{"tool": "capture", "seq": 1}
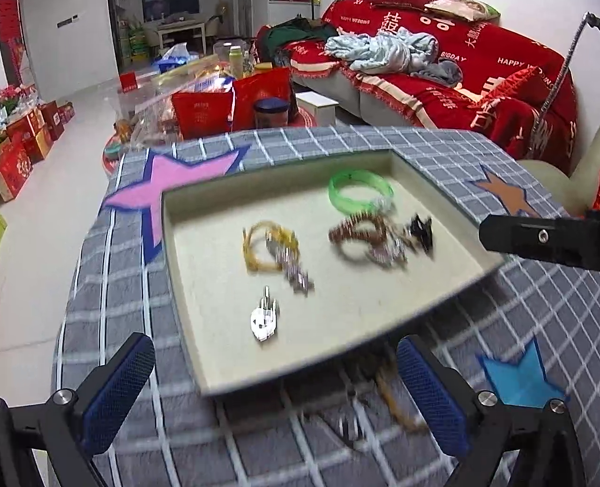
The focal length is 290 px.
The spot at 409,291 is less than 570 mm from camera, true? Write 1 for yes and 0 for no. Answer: 1
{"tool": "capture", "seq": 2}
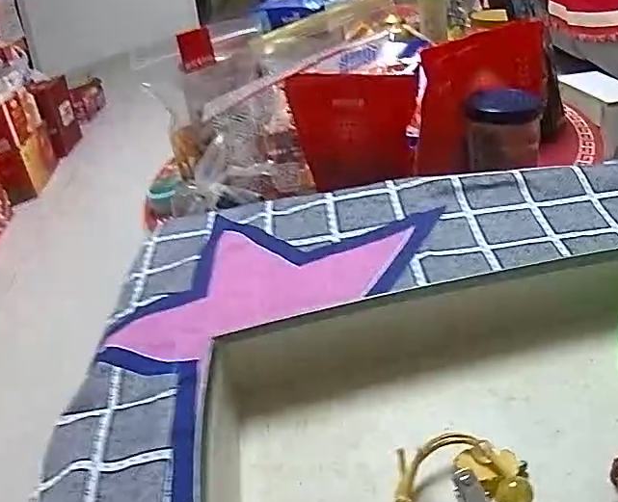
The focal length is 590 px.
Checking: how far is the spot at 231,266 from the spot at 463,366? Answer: 170 mm
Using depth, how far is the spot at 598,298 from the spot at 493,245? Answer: 94 mm
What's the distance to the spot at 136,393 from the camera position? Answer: 291 mm
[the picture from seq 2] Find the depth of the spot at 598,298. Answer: 250 mm
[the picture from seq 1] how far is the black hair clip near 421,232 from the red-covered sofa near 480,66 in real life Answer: 1659 mm
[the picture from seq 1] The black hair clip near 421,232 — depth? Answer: 270 mm
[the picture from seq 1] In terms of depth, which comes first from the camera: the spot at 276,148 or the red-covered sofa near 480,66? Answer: The spot at 276,148
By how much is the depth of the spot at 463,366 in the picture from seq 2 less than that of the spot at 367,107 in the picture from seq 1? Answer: 1220 mm
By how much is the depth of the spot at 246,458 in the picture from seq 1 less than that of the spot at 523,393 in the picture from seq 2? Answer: 88 mm
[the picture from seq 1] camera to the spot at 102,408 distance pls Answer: 60 mm
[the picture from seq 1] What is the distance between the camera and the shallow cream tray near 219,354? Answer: 189 mm
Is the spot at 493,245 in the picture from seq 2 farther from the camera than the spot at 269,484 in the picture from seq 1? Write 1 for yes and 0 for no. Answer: 1
